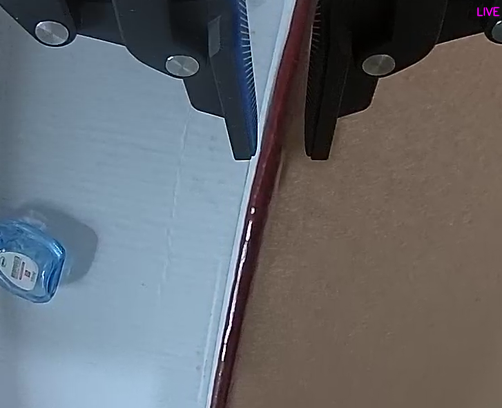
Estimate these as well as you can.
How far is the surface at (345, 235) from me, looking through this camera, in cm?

17.3 cm

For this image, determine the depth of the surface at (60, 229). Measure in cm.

16.9 cm

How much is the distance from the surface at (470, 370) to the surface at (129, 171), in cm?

19.7 cm

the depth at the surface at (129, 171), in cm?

16.3 cm

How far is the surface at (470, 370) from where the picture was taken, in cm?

19.5 cm

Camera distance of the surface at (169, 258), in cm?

17.3 cm

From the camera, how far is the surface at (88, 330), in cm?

18.1 cm

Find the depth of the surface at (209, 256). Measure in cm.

17.2 cm

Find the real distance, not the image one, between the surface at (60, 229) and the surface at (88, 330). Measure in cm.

5.0 cm

